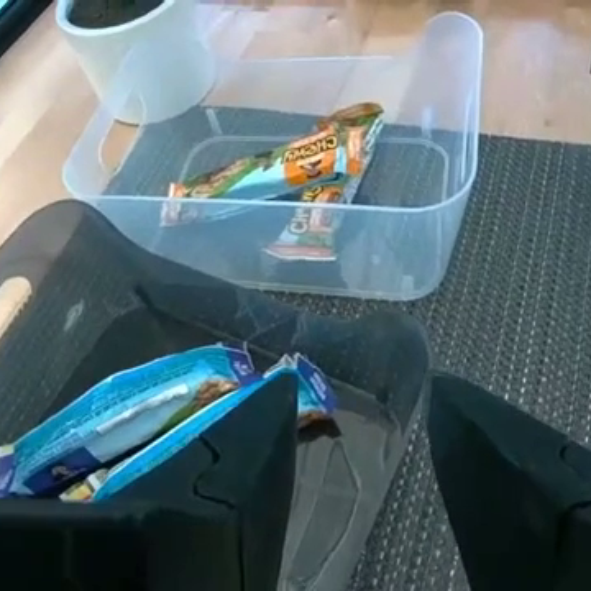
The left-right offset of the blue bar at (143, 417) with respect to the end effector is 79 millimetres left.
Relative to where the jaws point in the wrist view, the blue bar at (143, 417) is 77 millimetres down.
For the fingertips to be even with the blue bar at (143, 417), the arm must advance 112 millimetres.
